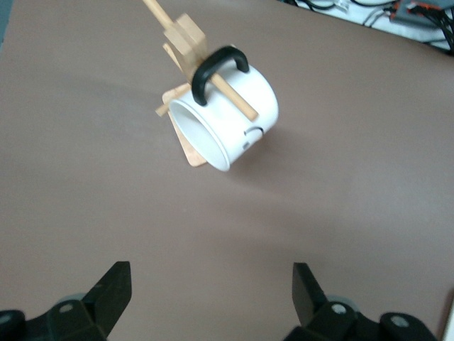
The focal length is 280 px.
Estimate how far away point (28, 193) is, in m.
0.566
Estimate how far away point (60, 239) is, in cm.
56.5
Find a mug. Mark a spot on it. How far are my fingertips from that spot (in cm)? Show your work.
Where the fingertips would meet: pixel (212, 277), depth ~ 16.4 cm
Mug: pixel (218, 131), depth ~ 26.4 cm
Forward = object depth - fingertip depth = 26.4 - 16.4 = 10.0 cm
Right of the fingertips ~ 0.0 cm
Down from the fingertips ~ -10.3 cm
Straight-line distance = sqrt(forward**2 + right**2 + down**2) = sqrt(10.0**2 + 0.0**2 + (-10.3)**2) = 14.4 cm
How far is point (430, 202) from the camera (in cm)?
55.7
